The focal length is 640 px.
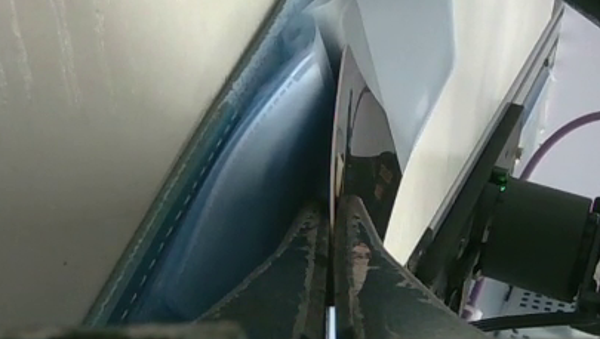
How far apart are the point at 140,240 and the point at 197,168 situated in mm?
15

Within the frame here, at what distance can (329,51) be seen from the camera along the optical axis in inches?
5.40

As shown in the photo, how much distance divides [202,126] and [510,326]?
308 millimetres

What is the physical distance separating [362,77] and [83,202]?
81 mm

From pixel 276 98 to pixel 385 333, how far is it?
0.060 m

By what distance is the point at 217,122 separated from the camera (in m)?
0.114

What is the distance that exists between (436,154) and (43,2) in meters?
0.222

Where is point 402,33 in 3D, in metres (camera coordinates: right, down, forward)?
(0.028, -0.037, 0.169)

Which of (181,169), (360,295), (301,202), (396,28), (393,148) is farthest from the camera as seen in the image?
(393,148)

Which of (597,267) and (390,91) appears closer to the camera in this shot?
(390,91)

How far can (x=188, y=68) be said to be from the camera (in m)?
0.107

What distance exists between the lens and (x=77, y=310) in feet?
0.328

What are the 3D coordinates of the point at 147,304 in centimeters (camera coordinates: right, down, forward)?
(-2.4, 2.2, 10.7)

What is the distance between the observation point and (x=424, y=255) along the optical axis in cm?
31.2

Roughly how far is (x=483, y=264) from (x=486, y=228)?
21 millimetres

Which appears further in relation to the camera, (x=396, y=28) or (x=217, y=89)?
(x=396, y=28)

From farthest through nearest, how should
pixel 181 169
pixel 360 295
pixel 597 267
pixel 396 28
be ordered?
pixel 597 267
pixel 396 28
pixel 181 169
pixel 360 295

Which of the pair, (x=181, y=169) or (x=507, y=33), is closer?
(x=181, y=169)

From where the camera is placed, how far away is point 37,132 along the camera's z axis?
84 mm

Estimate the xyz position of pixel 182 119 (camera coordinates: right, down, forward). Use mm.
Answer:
(-20, -9, 110)

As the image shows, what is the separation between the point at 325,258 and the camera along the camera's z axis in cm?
10.7

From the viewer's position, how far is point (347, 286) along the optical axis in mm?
91

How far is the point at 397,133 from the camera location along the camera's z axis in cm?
18.9
